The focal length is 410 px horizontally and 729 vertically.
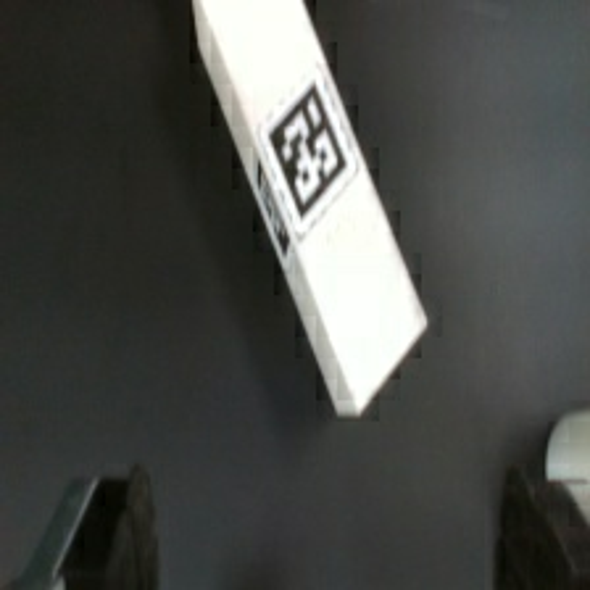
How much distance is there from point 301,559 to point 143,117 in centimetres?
11.5

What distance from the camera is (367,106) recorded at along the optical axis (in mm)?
178

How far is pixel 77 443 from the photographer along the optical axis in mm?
153

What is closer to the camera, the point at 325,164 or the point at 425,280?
the point at 325,164

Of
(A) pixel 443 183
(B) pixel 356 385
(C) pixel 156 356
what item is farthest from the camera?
(A) pixel 443 183

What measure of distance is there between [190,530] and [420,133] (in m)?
0.13

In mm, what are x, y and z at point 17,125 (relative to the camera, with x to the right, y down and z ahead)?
(-108, -36, 160)

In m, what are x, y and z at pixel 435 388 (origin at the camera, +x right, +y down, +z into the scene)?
(0.056, 0.023, 0.171)

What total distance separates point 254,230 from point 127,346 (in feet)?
0.18

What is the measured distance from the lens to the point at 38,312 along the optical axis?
155mm

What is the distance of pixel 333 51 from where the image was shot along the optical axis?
0.18 meters

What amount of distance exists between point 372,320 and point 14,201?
0.445ft

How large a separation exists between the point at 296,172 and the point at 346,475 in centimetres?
7.0

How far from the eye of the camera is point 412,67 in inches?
7.17

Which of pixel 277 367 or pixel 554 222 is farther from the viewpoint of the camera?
pixel 554 222

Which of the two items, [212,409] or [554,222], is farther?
[554,222]

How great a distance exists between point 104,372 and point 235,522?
58mm

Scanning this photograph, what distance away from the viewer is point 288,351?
0.541ft

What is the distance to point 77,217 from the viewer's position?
0.16m

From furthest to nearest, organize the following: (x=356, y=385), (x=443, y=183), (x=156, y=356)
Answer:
1. (x=443, y=183)
2. (x=156, y=356)
3. (x=356, y=385)

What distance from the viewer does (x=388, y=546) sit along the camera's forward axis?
16.3 centimetres

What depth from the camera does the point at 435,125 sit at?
181mm

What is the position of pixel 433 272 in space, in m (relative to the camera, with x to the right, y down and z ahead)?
(0.056, -0.004, 0.175)
